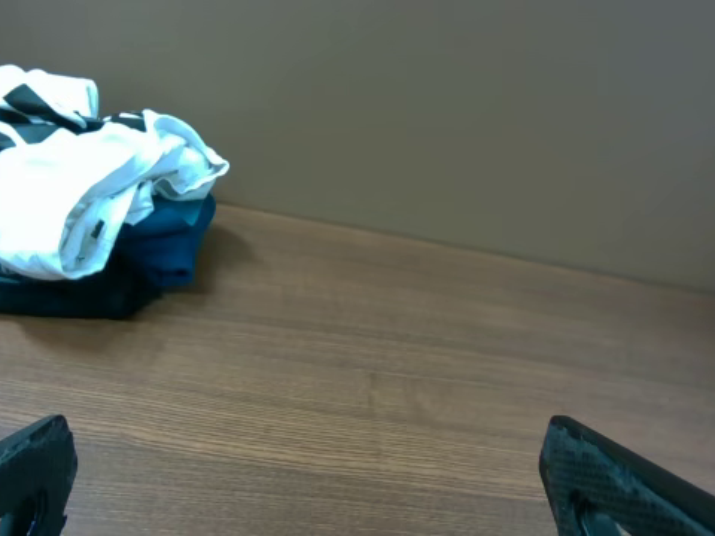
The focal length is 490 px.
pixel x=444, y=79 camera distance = 556 mm.
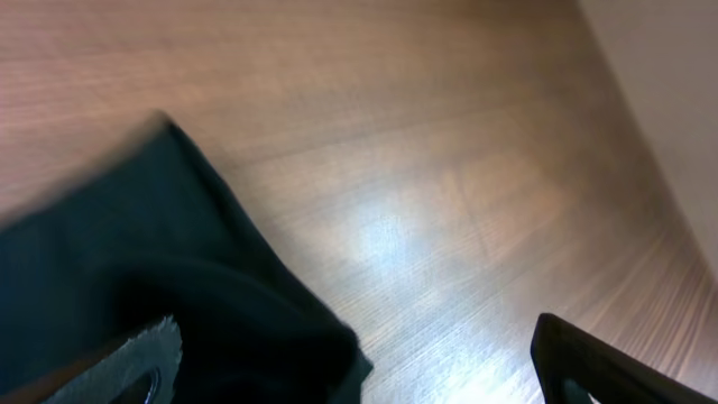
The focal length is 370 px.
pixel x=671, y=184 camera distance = 605 mm.
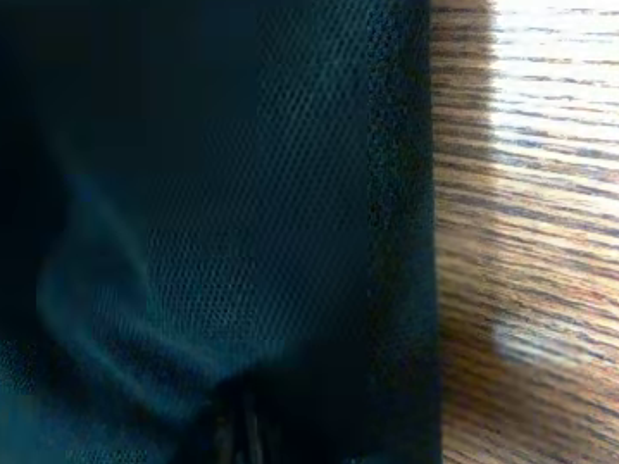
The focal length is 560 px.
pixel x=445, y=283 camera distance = 88 mm.
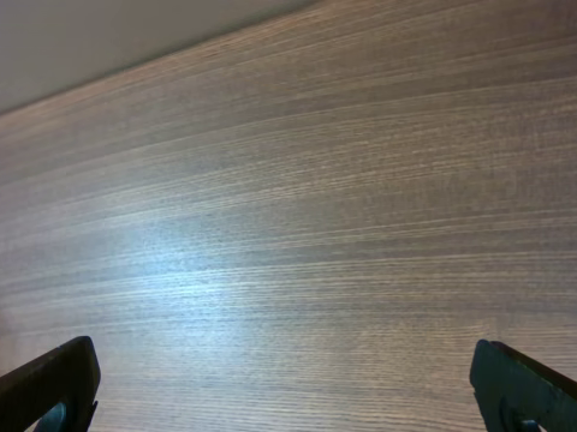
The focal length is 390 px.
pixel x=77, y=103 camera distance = 454 mm.
